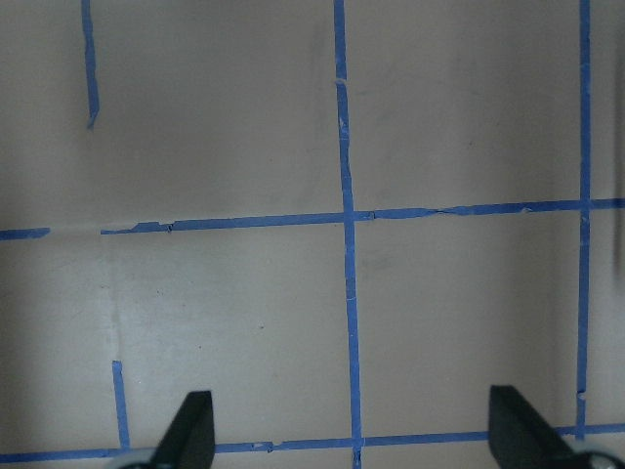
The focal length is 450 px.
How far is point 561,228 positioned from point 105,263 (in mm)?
459

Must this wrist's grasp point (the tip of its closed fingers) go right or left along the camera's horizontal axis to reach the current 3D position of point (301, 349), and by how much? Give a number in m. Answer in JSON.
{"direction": "left", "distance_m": 0.025}

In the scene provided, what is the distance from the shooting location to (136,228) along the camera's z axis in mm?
455

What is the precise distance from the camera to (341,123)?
44.4cm

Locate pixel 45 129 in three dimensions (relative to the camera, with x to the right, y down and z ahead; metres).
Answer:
(-0.264, -0.103, 0.444)

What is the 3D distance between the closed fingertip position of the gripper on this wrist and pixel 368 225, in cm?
30.6

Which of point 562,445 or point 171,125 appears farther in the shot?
point 171,125

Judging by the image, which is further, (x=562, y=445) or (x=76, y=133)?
(x=76, y=133)

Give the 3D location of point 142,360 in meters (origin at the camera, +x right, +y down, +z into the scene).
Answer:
(-0.178, 0.130, 0.470)

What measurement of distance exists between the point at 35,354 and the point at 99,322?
0.08 m

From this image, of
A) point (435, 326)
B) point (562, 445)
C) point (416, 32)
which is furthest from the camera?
point (435, 326)

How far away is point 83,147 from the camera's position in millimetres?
446

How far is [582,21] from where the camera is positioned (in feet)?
1.42

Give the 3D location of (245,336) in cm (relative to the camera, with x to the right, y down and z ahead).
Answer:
(-7.1, 10.5, 46.7)

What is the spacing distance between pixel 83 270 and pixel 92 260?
14 millimetres

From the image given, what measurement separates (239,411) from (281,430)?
0.05 meters

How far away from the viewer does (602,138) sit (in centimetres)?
44.6

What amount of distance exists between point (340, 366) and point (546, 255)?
0.781 feet

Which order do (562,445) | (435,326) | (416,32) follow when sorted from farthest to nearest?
(435,326) → (416,32) → (562,445)

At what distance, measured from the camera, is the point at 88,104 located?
0.44 m

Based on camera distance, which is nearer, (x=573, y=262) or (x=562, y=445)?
(x=562, y=445)

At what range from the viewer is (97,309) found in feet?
1.52

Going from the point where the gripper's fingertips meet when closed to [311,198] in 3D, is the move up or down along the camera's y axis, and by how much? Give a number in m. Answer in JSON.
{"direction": "up", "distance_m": 0.093}

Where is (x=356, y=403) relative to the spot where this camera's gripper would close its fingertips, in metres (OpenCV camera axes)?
(0.033, 0.119, 0.315)

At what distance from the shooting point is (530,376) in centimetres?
47.2

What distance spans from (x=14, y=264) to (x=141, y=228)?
13.6 centimetres

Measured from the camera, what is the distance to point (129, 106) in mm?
442
